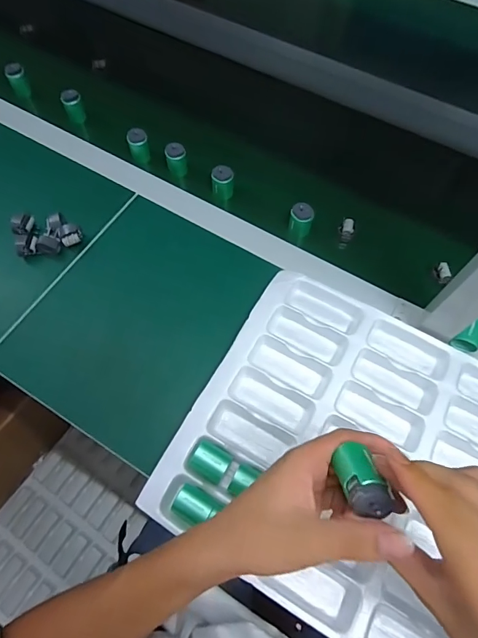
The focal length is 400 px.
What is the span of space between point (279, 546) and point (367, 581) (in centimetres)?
16.4

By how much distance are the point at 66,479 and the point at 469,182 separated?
128.0 centimetres

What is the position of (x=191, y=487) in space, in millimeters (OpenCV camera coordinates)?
(-47, 166, 397)

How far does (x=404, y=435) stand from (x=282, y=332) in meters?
0.17

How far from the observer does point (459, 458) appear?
0.43 m

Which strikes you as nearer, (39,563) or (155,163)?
(155,163)

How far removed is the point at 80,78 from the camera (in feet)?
2.18

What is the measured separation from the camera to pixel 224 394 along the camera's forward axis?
0.44 m

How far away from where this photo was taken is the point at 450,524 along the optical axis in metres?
0.22

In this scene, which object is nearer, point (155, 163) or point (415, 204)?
point (155, 163)

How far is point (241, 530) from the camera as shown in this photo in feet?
0.91

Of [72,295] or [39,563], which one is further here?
[39,563]

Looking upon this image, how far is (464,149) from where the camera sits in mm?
663

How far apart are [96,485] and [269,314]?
69.4 cm

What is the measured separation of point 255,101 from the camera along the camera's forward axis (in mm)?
739

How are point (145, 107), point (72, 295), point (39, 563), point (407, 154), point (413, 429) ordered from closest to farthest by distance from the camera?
point (413, 429) → point (72, 295) → point (145, 107) → point (39, 563) → point (407, 154)

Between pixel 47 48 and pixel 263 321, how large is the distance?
1.977 feet

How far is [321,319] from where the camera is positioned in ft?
1.60

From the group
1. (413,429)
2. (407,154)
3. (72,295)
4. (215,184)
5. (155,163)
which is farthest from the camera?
(407,154)

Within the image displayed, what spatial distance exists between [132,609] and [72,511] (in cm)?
71.0

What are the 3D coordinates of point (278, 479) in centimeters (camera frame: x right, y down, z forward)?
(2.8, 11.3, 28.3)

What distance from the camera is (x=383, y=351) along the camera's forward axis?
481 millimetres

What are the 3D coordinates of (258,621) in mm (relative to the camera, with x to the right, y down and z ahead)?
(24, 362, 482)
